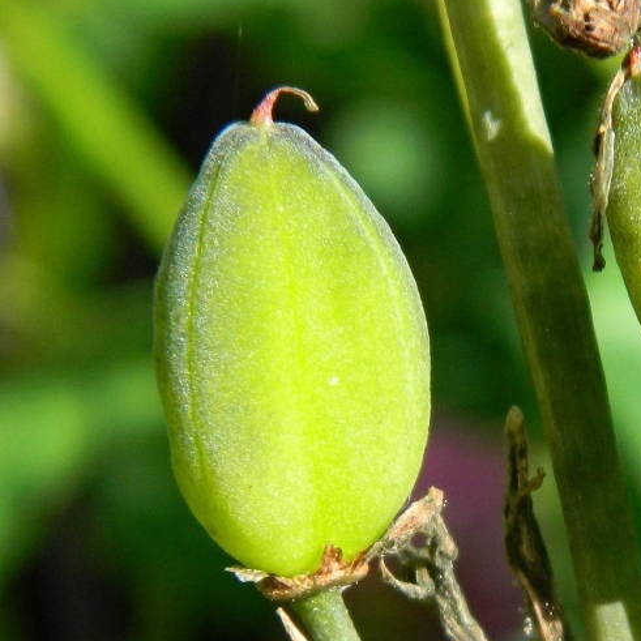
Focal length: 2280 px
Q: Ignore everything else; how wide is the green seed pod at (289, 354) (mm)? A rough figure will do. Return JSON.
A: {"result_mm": 9}
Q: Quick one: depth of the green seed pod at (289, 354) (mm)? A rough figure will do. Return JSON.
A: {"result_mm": 76}
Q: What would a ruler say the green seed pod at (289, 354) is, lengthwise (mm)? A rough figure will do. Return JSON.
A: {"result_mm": 16}
